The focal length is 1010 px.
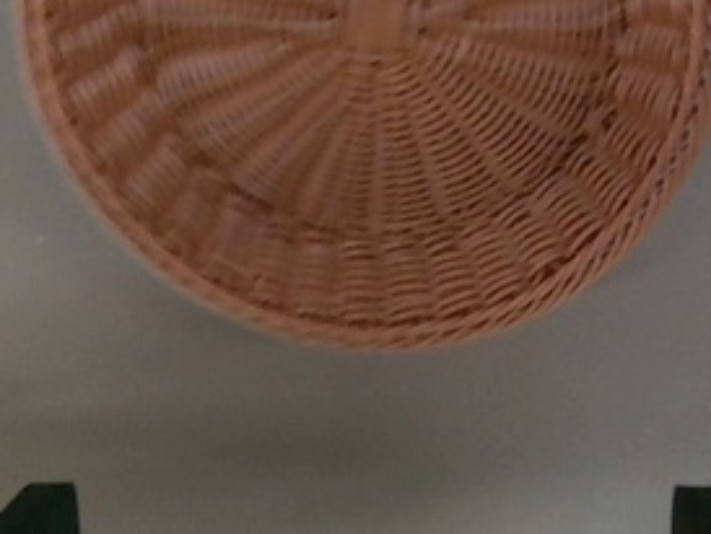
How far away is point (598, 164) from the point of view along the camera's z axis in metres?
0.455

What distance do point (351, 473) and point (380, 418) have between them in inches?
1.59

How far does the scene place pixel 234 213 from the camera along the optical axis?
492 mm

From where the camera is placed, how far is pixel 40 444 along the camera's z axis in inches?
23.23

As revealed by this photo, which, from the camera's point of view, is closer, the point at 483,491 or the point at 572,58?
the point at 572,58

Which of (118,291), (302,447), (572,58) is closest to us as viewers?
(572,58)

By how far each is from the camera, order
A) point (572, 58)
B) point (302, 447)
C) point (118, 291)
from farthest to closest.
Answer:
1. point (302, 447)
2. point (118, 291)
3. point (572, 58)

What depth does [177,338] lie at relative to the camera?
1.808 feet

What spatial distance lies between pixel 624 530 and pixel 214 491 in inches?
9.32

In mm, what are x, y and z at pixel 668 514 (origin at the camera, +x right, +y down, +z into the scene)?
(181, 142, 577)

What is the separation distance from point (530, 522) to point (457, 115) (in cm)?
25.4

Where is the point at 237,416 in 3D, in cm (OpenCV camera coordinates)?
(-6.3, 8.1, 57.0)

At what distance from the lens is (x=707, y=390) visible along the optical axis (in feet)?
1.765

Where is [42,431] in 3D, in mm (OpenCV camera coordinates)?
(-171, 90, 586)

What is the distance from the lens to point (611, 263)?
0.446 metres

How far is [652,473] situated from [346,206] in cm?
23.7

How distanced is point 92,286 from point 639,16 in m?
0.308

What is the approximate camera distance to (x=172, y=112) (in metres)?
0.480

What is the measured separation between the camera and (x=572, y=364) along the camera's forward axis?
0.538 metres

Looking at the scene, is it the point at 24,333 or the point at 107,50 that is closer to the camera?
the point at 107,50

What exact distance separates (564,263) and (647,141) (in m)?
0.067

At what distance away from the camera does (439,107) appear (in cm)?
46.9
